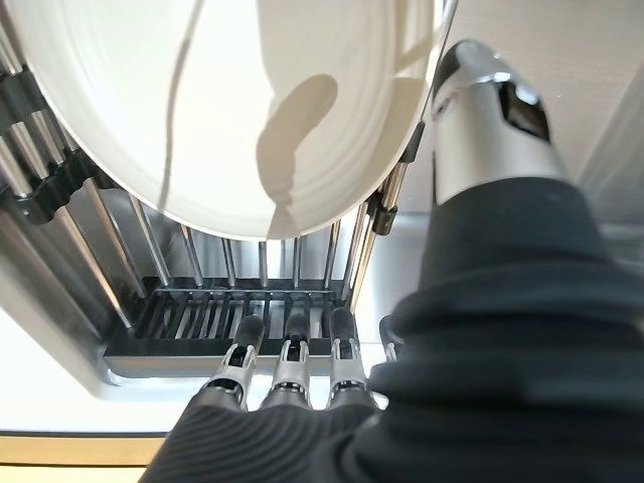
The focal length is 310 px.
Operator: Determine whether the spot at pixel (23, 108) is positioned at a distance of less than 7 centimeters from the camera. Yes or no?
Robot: No
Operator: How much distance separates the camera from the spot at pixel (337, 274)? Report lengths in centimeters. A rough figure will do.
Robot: I'd estimate 27 centimeters.
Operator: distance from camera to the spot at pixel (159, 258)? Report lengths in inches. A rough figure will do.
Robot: Depth: 11 inches.
